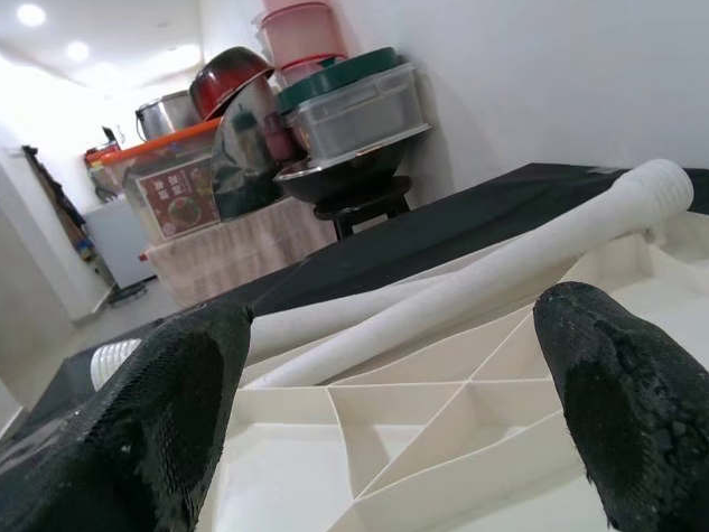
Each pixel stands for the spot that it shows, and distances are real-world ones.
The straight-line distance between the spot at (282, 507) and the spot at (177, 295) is 114 centimeters.
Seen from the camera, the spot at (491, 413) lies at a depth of 26 centimeters.
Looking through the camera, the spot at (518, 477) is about 21 centimeters away.
